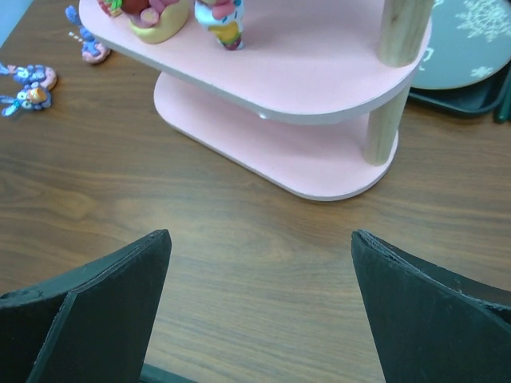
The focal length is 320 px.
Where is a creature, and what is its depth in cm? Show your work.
Pixel: (220, 16)
Endpoints: (201, 25), (242, 25)
Span in the image = 242 - 201 = 41 px
Real span ≈ 3.2 cm
Distance from the camera = focal length × real span / span in the image = 320 × 3.2 / 41 = 25.0 cm
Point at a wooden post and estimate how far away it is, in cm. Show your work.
Pixel: (405, 19)
Endpoints: (381, 28), (423, 35)
Span in the image = √((423 - 381)² + (35 - 28)²) = 43 px
Real span ≈ 2.8 cm
Distance from the camera = focal length × real span / span in the image = 320 × 2.8 / 43 = 20.8 cm
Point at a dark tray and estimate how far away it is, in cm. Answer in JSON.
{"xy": [474, 100], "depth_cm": 41.5}
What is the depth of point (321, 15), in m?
0.271
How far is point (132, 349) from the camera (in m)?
0.107
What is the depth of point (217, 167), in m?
0.466
